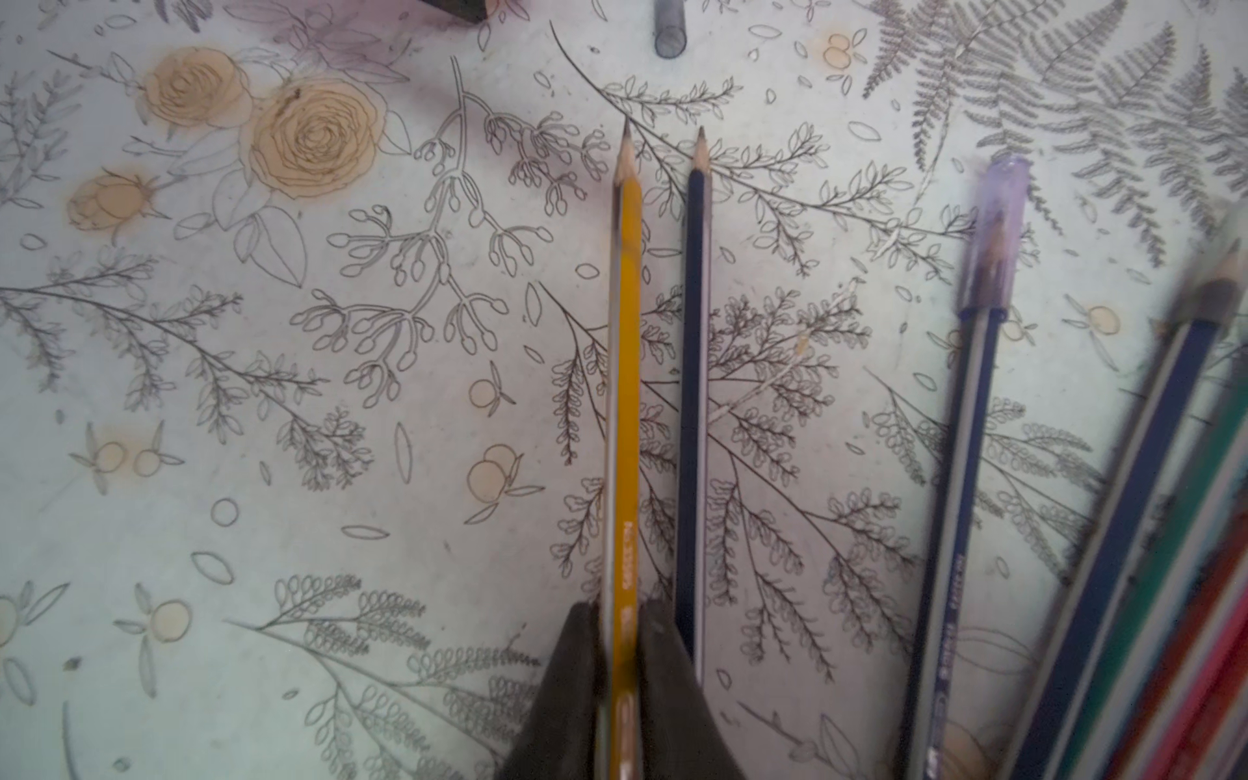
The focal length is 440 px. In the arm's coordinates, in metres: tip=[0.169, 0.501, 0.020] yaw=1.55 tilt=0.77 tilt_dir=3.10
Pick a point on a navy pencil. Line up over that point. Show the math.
Navy pencil: at (696, 370)
Spot straight below the gripper: (619, 631)
Error right in the picture ~ 0.019 m
Error up in the picture ~ 0.056 m
Picture right, in the arm's axes = (cos(yaw), sin(yaw)) = (cos(1.55), sin(1.55)) = (0.021, 1.000)
Picture up, in the arm's axes = (-sin(yaw), cos(yaw)) = (-1.000, 0.021)
Move = error right * picture right + error up * picture up = 0.019 * (0.021, 1.000) + 0.056 * (-1.000, 0.021) = (-0.056, 0.020) m
Target = tip + move = (0.169, 0.501) + (-0.056, 0.020) = (0.113, 0.521) m
Distance to move = sqrt((-0.056)**2 + 0.020**2) = 0.059 m
Already lined up (within 0.02 m)? 0.059 >= 0.02, so no
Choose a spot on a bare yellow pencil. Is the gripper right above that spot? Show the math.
Bare yellow pencil: at (628, 339)
Spot straight below the gripper: (619, 631)
Error right in the picture ~ 0.001 m
Error up in the picture ~ 0.063 m
Picture right, in the arm's axes = (cos(yaw), sin(yaw)) = (cos(1.55), sin(1.55)) = (0.021, 1.000)
Picture up, in the arm's axes = (-sin(yaw), cos(yaw)) = (-1.000, 0.021)
Move = error right * picture right + error up * picture up = 0.001 * (0.021, 1.000) + 0.063 * (-1.000, 0.021) = (-0.063, 0.002) m
Target = tip + move = (0.169, 0.501) + (-0.063, 0.002) = (0.106, 0.503) m
Distance to move = sqrt((-0.063)**2 + 0.002**2) = 0.063 m
Lined up (within 0.02 m)? 0.063 >= 0.02, so no
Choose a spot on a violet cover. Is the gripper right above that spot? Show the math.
Violet cover: at (996, 229)
Spot straight below the gripper: (619, 631)
Error right in the picture ~ 0.103 m
Error up in the picture ~ 0.095 m
Picture right, in the arm's axes = (cos(yaw), sin(yaw)) = (cos(1.55), sin(1.55)) = (0.021, 1.000)
Picture up, in the arm's axes = (-sin(yaw), cos(yaw)) = (-1.000, 0.021)
Move = error right * picture right + error up * picture up = 0.103 * (0.021, 1.000) + 0.095 * (-1.000, 0.021) = (-0.093, 0.105) m
Target = tip + move = (0.169, 0.501) + (-0.093, 0.105) = (0.076, 0.606) m
Distance to move = sqrt((-0.093)**2 + 0.105**2) = 0.140 m
Lined up (within 0.02 m)? 0.140 >= 0.02, so no
